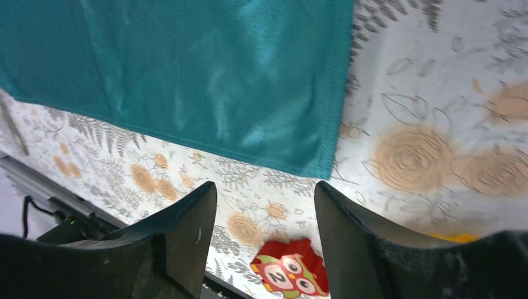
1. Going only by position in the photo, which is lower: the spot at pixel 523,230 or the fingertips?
The spot at pixel 523,230 is lower in the photo.
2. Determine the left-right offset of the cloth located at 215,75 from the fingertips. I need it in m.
I'd say 0.038 m left.
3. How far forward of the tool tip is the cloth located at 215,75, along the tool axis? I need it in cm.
9.2 cm ahead.
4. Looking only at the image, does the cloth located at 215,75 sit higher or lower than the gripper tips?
In the image, the cloth located at 215,75 appears higher than the gripper tips.
